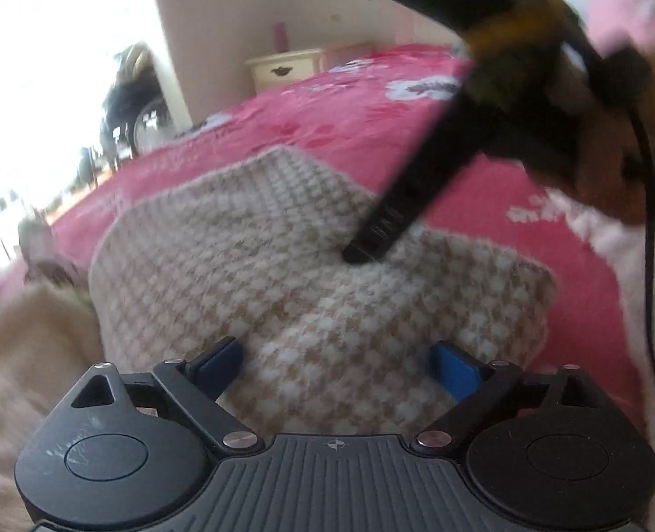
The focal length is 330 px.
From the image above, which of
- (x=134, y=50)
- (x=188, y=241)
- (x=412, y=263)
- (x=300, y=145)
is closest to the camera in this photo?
(x=412, y=263)

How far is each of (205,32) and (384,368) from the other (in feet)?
6.097

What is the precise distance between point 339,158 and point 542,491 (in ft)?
1.498

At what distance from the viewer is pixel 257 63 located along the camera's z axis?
4.860 ft

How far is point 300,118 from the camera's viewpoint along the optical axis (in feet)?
2.071

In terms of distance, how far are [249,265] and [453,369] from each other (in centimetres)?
12.8

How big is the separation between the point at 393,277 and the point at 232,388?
9.8cm

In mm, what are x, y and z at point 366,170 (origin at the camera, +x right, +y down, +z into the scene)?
(50, -124, 411)

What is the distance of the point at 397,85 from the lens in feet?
2.433

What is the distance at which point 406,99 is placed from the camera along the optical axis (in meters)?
0.635

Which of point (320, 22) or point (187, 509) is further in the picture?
point (320, 22)

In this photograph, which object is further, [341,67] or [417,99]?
[341,67]

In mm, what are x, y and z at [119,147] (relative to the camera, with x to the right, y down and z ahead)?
(-1423, -805, 1807)

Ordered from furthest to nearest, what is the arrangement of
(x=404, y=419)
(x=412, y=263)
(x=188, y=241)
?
(x=188, y=241) > (x=412, y=263) > (x=404, y=419)

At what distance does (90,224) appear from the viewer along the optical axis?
471 millimetres

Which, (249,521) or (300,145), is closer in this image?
(249,521)

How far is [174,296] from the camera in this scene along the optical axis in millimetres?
182

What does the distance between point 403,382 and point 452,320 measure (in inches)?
1.67

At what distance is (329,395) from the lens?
12.8cm

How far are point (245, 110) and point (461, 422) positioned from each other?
2.815 feet

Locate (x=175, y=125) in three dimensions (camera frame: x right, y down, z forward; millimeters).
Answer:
(-929, -854, 1722)

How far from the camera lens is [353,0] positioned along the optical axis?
4.222 ft

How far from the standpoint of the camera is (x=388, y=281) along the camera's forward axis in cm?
16.9
